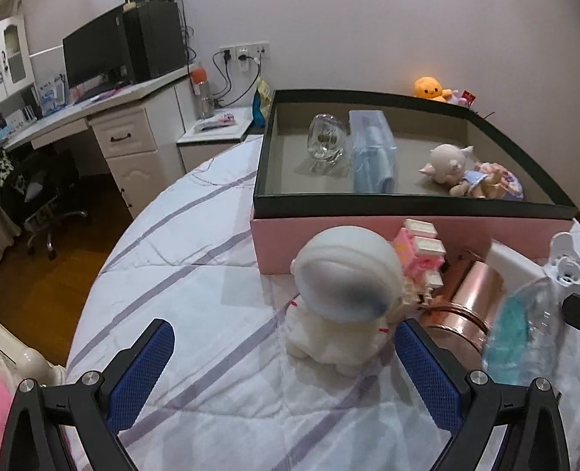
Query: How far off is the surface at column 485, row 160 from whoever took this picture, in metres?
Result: 0.274
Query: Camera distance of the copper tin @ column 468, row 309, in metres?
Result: 0.103
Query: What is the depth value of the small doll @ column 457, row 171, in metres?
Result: 0.208
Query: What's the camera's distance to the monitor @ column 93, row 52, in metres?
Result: 0.873
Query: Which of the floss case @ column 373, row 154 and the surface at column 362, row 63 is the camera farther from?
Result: surface at column 362, row 63
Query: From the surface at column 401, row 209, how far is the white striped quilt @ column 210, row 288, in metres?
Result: 0.125
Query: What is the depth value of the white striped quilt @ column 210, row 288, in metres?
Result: 0.162
